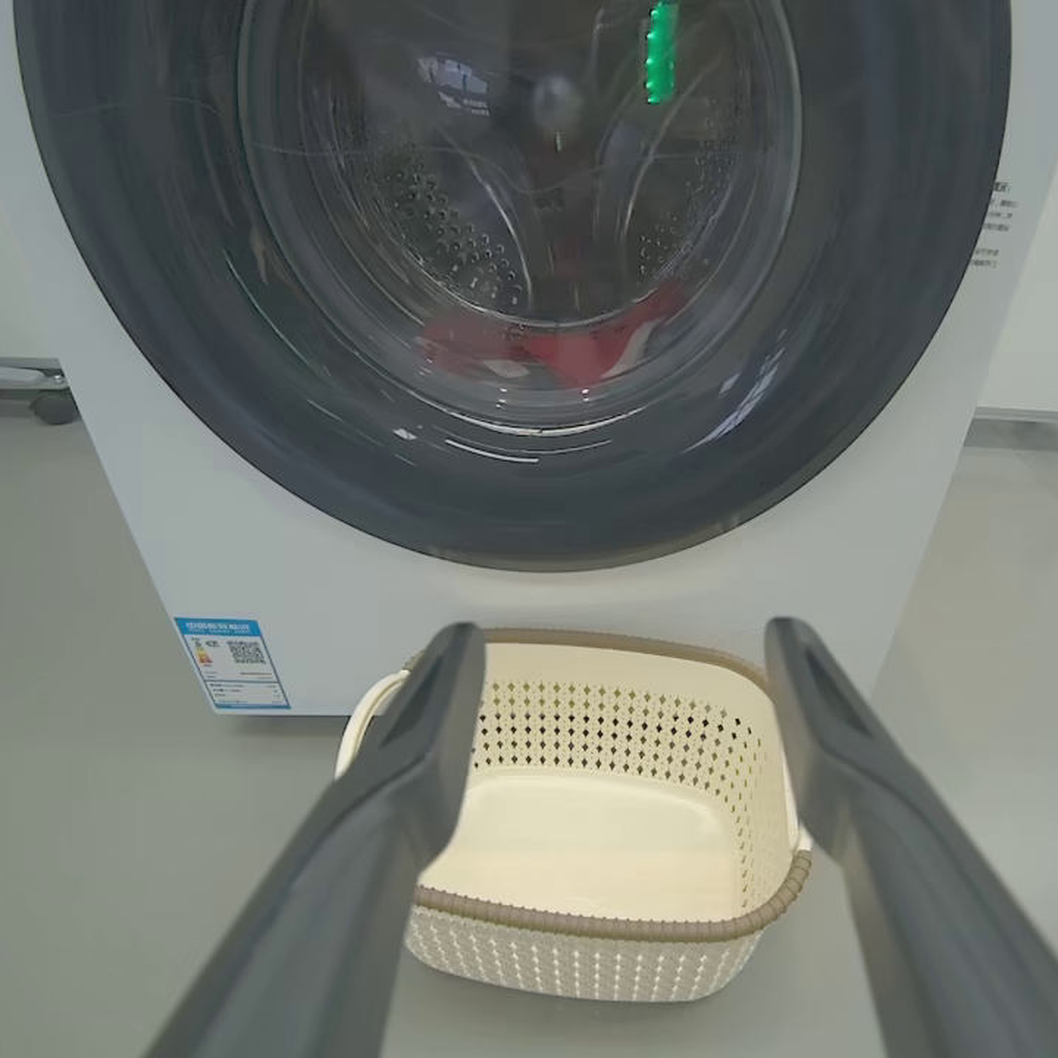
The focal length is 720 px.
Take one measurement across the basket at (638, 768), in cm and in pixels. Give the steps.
True span ≈ 23.8 cm
Opposite edges: (586, 996), (667, 644)
Span in the image = sqrt((667 - 586)^2 + (996 - 644)^2) = 361 px
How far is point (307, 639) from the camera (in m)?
0.567
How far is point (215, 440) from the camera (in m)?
0.463
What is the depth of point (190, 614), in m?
0.551
